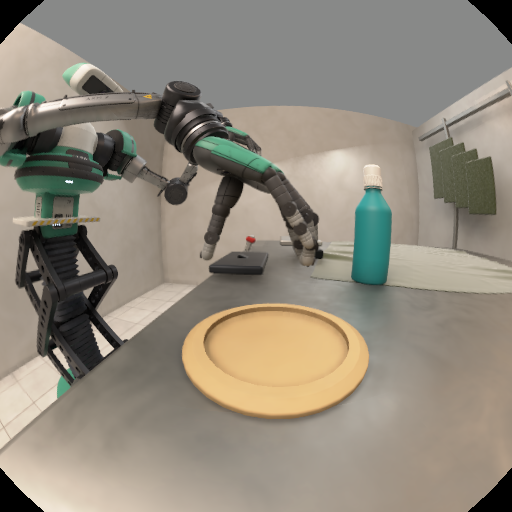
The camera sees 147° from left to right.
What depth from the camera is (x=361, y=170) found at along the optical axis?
2227mm

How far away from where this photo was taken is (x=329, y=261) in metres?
0.460

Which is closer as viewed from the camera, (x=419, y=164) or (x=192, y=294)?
(x=192, y=294)

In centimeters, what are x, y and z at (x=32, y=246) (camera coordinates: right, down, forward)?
(-62.7, -2.7, 30.5)

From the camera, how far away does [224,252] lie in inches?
103.37

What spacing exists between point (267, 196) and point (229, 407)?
8.226 ft

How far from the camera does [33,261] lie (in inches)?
31.48

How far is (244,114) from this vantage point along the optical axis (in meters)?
2.280

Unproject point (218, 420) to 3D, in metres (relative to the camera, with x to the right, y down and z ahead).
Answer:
(-0.018, 0.078, 0.072)

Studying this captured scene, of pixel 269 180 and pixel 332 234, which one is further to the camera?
pixel 332 234

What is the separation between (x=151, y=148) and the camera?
7.188ft

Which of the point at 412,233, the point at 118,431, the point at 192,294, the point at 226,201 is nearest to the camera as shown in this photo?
the point at 118,431

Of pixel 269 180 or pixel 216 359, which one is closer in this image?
pixel 216 359

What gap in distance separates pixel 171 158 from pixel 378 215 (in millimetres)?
2982

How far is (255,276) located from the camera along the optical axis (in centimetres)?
33.6

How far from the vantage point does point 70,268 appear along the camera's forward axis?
0.434m

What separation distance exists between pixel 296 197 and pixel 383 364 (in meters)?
0.161

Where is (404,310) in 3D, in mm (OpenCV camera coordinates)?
(168, 62, 177)

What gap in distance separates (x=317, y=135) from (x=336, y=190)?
31.05 inches

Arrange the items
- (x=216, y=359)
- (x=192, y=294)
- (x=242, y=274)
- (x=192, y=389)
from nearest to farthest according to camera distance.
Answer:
(x=192, y=389), (x=216, y=359), (x=192, y=294), (x=242, y=274)

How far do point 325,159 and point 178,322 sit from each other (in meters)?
2.655

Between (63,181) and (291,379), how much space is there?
2.027ft

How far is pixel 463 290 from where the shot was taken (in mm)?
199
